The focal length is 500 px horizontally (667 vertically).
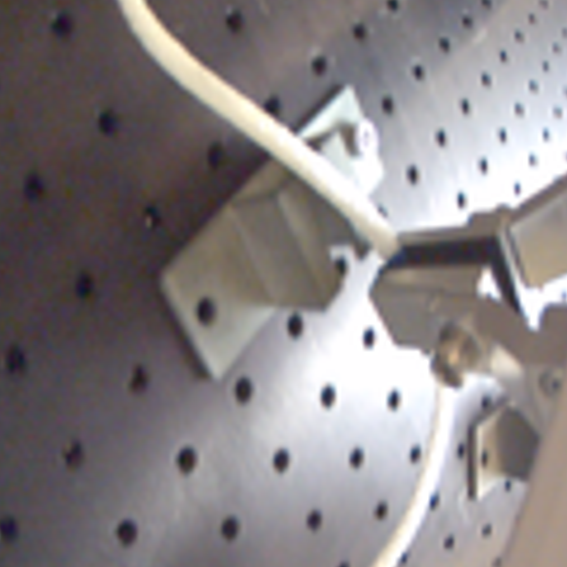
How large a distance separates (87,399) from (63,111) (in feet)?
0.192

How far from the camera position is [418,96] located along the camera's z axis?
199 millimetres

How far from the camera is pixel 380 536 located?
0.190 metres

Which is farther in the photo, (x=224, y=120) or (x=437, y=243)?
(x=224, y=120)

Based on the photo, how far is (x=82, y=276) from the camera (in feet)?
0.443

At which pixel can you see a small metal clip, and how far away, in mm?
(252, 252), 149 mm

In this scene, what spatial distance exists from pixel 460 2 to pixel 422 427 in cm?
15.3

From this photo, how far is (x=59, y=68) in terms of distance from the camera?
0.119 metres

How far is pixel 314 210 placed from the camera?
153 mm

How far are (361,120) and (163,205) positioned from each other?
3.09 inches

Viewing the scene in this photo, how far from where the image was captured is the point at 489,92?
0.231 metres

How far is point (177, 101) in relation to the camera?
13.9 centimetres

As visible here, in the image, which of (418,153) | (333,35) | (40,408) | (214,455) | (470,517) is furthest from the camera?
(470,517)

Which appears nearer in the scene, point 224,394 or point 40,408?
point 40,408

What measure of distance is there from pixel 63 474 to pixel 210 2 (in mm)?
113

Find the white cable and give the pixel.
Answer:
(229,111)

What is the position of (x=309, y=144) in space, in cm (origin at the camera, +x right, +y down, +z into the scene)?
(0.8, -3.1, 14.3)

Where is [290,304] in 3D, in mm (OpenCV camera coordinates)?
(2, 5, 148)

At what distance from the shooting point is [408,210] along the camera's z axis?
0.641ft
